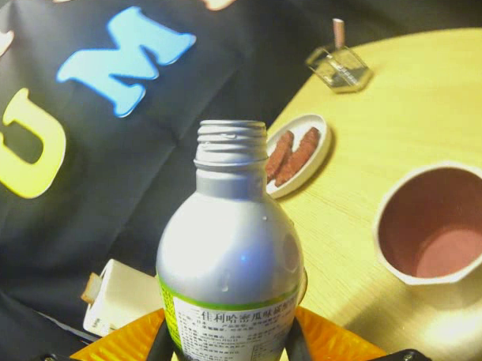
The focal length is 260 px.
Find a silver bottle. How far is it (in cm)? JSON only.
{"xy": [230, 260], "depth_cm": 8.5}
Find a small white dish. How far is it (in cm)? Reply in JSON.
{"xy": [300, 153], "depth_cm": 44.8}
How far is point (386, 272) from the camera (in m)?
0.225
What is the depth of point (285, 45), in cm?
65.9
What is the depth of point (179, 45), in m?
0.592
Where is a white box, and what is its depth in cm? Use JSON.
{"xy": [118, 295], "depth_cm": 40.8}
